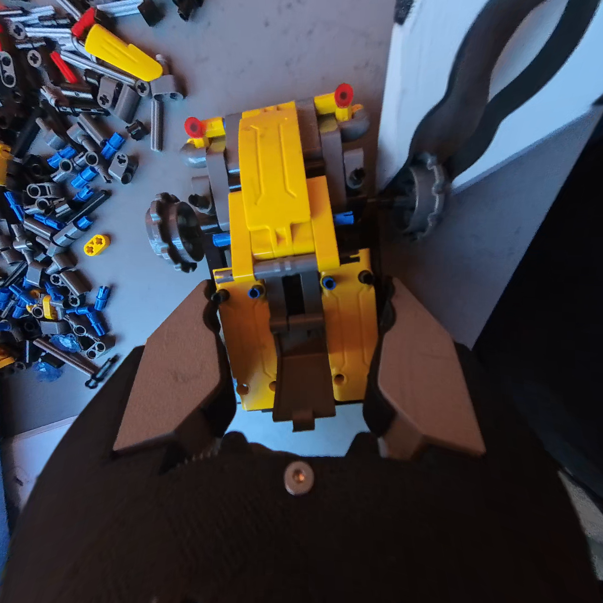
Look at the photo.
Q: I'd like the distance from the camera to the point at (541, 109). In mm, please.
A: From the lens, the point at (541, 109) is about 85 millimeters away.
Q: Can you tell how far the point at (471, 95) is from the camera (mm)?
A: In this image, the depth of the point at (471, 95) is roughly 130 millimeters.
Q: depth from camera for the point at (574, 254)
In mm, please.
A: From the lens, the point at (574, 254) is about 178 millimeters away.
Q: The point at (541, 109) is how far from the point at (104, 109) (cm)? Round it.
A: From the point at (104, 109) to the point at (541, 109) it is 20 centimeters.
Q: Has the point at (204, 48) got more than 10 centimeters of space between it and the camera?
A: yes
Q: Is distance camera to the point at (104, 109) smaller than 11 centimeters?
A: no
